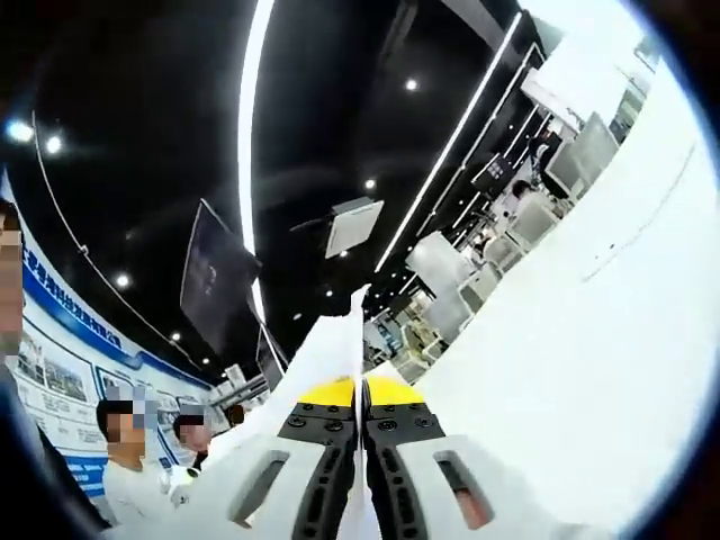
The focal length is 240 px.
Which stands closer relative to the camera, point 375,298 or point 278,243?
point 278,243

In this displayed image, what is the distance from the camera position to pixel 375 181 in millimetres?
3466

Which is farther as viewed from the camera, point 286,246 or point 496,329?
point 286,246

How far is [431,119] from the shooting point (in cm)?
297.7

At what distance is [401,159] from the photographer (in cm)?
337.7

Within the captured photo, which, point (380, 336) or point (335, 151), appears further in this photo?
point (380, 336)

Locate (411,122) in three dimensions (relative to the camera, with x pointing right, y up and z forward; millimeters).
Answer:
(721, 2149, 2817)

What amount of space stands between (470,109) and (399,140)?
1424 mm

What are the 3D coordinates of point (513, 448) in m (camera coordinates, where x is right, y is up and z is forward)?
(0.111, -0.127, 0.108)

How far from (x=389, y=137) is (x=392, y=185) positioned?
98.6 centimetres

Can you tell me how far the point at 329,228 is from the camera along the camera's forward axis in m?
3.398

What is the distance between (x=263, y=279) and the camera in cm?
356.1

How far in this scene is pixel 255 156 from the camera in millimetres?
2005

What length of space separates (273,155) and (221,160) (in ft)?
1.870

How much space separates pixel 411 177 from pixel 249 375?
523.4cm

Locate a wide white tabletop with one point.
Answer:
(585, 338)

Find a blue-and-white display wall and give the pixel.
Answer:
(68,338)

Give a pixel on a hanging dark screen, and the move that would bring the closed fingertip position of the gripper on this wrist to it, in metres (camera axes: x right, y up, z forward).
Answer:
(216, 276), offset (-0.515, 0.045, 0.594)

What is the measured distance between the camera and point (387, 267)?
575.3 cm

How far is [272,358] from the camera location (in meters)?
0.627
